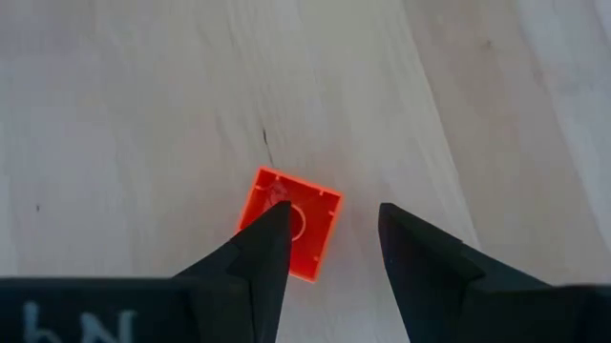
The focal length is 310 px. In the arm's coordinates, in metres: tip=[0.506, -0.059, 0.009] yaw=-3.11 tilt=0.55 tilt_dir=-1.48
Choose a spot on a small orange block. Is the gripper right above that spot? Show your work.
Small orange block: at (315, 200)
Spot straight below the gripper: (333, 223)
Offset right in the picture ≈ -0.007 m
Offset up in the picture ≈ 0.009 m
Picture right, in the arm's axes = (cos(yaw), sin(yaw)) = (cos(-3.11), sin(-3.11)) = (-1.000, -0.032)
Picture up, in the arm's axes = (-sin(yaw), cos(yaw)) = (0.032, -1.000)
Move = offset right × picture right + offset up × picture up = -0.007 × (-1.000, -0.032) + 0.009 × (0.032, -1.000) = (0.007, -0.009) m
Target = tip + move = (0.506, -0.059) + (0.007, -0.009) = (0.513, -0.068) m
Distance to move = √(0.007² + (-0.009)²) = 0.011 m
Lined up (within 0.02 m)? 0.011 < 0.02, so yes
